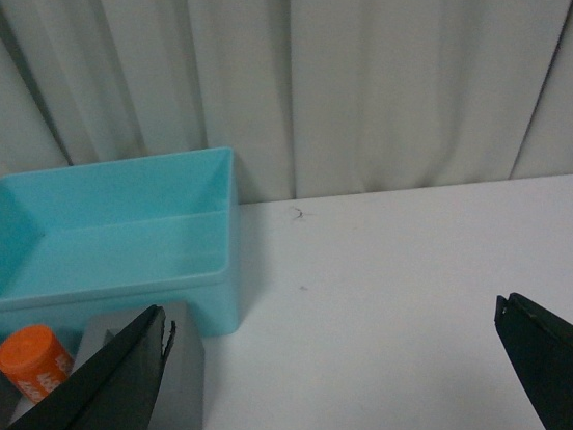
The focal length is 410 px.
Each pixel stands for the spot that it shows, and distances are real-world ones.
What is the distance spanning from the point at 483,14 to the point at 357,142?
20.5cm

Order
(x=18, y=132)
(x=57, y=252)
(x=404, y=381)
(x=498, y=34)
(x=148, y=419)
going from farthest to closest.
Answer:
(x=57, y=252) → (x=18, y=132) → (x=498, y=34) → (x=404, y=381) → (x=148, y=419)

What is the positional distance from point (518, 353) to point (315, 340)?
14.00 inches

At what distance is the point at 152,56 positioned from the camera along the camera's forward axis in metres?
0.469

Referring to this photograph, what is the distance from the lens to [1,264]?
1.696 feet

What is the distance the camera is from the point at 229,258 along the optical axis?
0.394 m

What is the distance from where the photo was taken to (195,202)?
23.50 inches

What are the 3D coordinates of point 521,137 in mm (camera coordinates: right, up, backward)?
(324, 107, -569)

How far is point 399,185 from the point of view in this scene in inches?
24.62

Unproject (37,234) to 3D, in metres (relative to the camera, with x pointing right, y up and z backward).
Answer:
(-0.363, -0.028, -0.595)

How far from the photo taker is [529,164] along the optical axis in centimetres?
60.4

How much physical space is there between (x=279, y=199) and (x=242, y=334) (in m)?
0.241

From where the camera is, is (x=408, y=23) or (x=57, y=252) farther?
(x=57, y=252)

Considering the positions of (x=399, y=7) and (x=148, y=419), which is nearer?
(x=148, y=419)

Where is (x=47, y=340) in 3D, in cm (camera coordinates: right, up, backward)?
(-20.9, -10.9, -35.6)

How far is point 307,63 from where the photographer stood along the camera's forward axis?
0.477 metres

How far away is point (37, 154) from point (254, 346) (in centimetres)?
39.0

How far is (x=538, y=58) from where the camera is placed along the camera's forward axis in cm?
48.9

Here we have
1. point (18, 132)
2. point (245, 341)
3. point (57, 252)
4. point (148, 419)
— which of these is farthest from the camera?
point (57, 252)

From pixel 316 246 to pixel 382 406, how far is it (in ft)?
0.722

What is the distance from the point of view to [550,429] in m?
0.085

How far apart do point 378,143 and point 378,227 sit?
0.379ft

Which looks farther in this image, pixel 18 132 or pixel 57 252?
pixel 57 252
